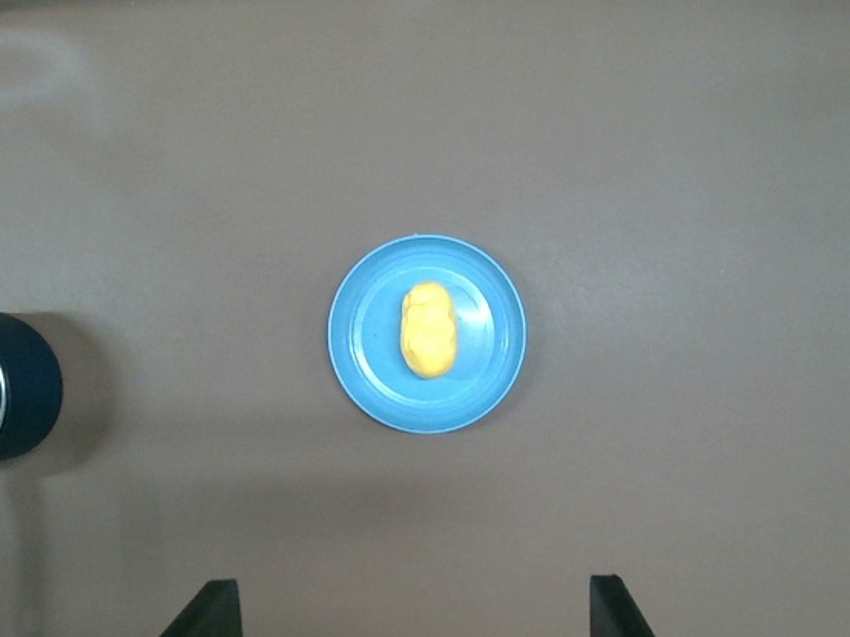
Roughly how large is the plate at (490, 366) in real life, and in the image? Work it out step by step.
Actual size ≈ 20.0 cm
Edge pixels: (327, 334), (527, 334)
Size in the image = 527 - 327 = 200 px
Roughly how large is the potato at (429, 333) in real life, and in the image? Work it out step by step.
Actual size ≈ 9.3 cm
Edge pixels: (429, 281), (429, 378)
Size in the image = 378 - 281 = 97 px
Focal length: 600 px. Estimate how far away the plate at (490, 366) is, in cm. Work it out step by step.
Depth = focal length × actual size / size in the image = 600 × 20.0 / 200 = 60.0 cm
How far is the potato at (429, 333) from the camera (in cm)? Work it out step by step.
Depth = focal length × actual size / size in the image = 600 × 9.3 / 97 = 57.5 cm
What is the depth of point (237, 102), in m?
0.608
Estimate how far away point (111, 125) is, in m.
0.614
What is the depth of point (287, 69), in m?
0.605
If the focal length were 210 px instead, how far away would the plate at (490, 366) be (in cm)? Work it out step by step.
Depth = focal length × actual size / size in the image = 210 × 20.0 / 200 = 21.0 cm
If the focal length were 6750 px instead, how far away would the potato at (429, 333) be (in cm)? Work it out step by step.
Depth = focal length × actual size / size in the image = 6750 × 9.3 / 97 = 647.2 cm
